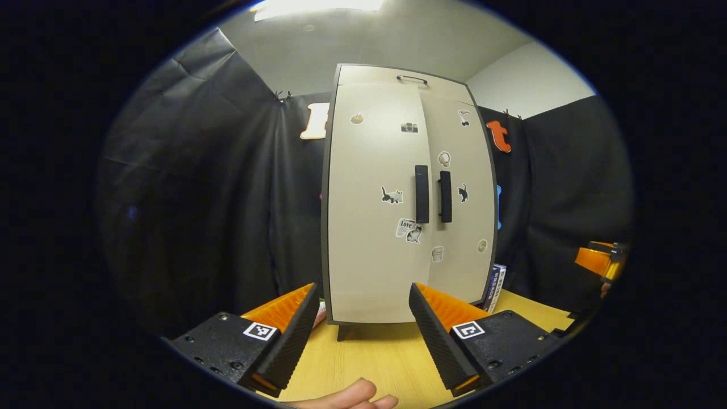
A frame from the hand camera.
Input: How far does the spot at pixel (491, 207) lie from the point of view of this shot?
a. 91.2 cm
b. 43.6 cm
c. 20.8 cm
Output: b. 43.6 cm
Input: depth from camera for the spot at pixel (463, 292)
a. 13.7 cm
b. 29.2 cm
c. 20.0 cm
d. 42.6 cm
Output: d. 42.6 cm
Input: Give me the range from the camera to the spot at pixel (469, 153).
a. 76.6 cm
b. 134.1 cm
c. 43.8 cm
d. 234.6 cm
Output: c. 43.8 cm
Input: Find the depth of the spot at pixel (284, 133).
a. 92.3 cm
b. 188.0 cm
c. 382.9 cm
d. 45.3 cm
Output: a. 92.3 cm
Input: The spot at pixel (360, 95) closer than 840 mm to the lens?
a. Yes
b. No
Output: a. Yes
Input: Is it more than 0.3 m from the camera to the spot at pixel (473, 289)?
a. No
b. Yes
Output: b. Yes
